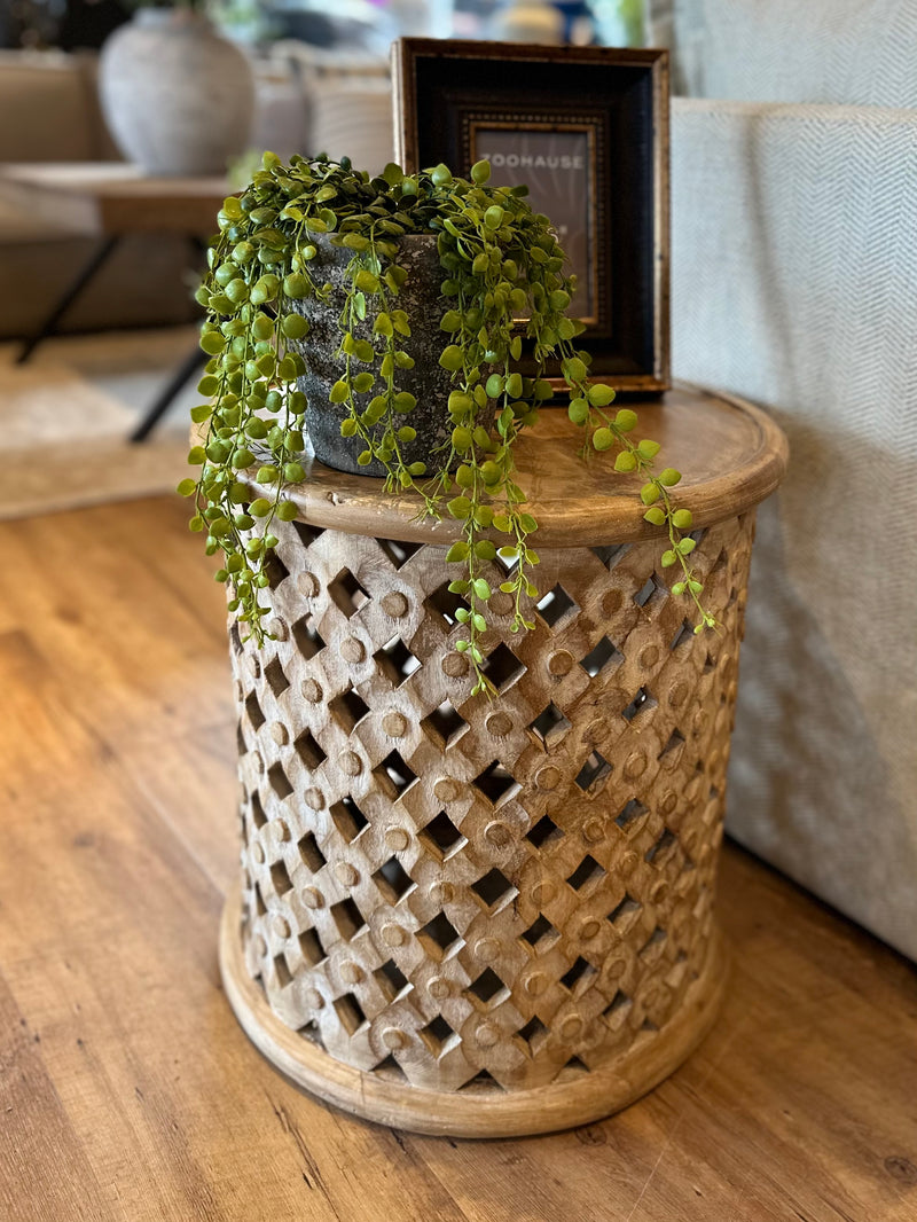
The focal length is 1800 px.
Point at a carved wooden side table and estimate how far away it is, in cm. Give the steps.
Location: (495, 811)
Opposite edges: (391, 1122), (642, 407)
Size in pixels = √((642 - 391)² + (1122 - 407)²) = 758 px
Physical size ≈ 48.2 cm
Distance from the camera = focal length · physical size / size in pixels = 1800 · 48.2 / 758 = 114.5 cm
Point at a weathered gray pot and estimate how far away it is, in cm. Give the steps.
Location: (407, 381)
Opposite edges: (366, 474), (402, 239)
Size in pixels = √((402 - 366)² + (474 - 239)²) = 238 px
Physical size ≈ 13.9 cm
Distance from the camera = focal length · physical size / size in pixels = 1800 · 13.9 / 238 = 105.1 cm
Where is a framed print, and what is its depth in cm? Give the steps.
Location: (564, 170)
Opposite edges: (471, 42), (666, 385)
Size in pixels = √((666 - 471)² + (385 - 42)²) = 395 px
Physical size ≈ 27.5 cm
Distance from the camera = focal length · physical size / size in pixels = 1800 · 27.5 / 395 = 125.3 cm
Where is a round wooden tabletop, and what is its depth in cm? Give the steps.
Location: (589, 487)
Opposite edges: (304, 517), (784, 447)
Size in pixels = √((784 - 304)² + (517 - 447)²) = 485 px
Physical size ≈ 29.4 cm
Distance from the camera = focal length · physical size / size in pixels = 1800 · 29.4 / 485 = 109.1 cm
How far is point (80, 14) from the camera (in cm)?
410.8
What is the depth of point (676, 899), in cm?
120.8
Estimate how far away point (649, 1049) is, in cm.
121.6
